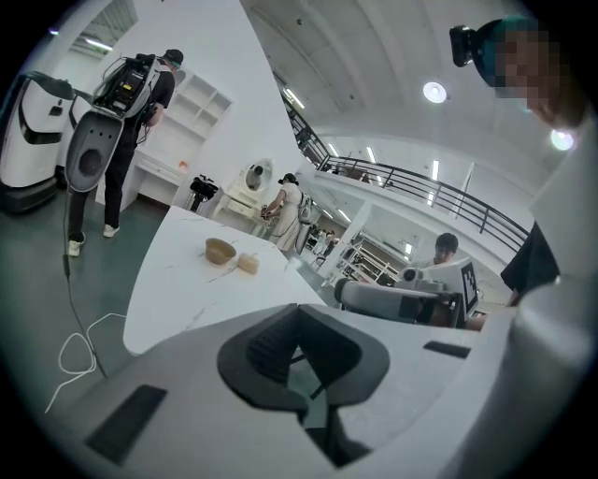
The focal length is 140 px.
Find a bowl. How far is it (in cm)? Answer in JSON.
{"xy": [221, 250], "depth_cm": 49.4}
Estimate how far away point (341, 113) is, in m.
4.624
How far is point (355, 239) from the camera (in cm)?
364.7
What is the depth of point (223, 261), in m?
0.443
